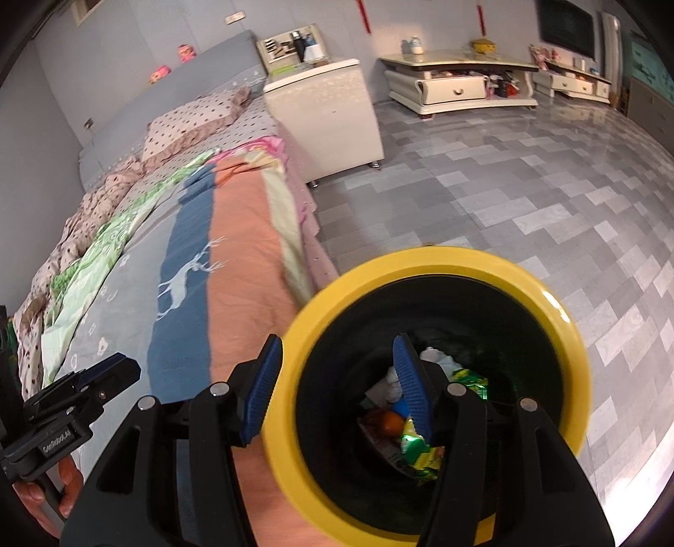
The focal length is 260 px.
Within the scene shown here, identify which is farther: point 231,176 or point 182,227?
point 231,176

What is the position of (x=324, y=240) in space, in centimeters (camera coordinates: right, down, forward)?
(-5.9, -13.4, 106.5)

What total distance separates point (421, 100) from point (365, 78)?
692mm

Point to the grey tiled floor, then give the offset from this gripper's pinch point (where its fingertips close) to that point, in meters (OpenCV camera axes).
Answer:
(527, 189), offset (0.901, -0.435, 0.819)

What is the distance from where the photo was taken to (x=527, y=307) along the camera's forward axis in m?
0.185

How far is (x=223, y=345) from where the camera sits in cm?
26.3

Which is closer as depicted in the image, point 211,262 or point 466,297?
point 466,297

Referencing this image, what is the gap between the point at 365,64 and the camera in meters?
1.686

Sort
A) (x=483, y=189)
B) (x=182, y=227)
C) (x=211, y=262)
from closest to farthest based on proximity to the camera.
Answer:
1. (x=211, y=262)
2. (x=182, y=227)
3. (x=483, y=189)

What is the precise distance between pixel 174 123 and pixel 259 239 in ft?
5.164

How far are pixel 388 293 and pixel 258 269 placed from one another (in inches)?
6.93

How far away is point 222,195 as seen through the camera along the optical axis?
478 mm

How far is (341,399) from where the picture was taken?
0.284 meters

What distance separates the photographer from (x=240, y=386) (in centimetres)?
8.2

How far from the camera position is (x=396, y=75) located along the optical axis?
1.582 m

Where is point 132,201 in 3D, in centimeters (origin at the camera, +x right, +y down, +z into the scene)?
(-109.9, -38.1, 101.6)

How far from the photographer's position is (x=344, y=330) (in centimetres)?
25.0

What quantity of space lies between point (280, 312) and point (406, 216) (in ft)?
2.846

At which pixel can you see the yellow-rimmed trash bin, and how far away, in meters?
(540, 290), 0.176 meters
